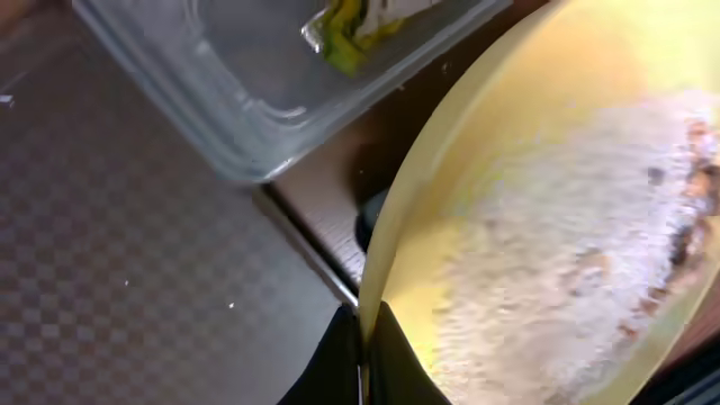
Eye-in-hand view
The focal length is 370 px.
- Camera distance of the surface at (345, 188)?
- 27.3 cm
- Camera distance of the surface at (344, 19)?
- 22.7 cm
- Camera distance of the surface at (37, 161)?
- 25.2 cm
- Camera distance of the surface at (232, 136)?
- 25.7 cm
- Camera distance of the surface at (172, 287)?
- 28.1 cm
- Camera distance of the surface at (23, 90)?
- 24.0 cm
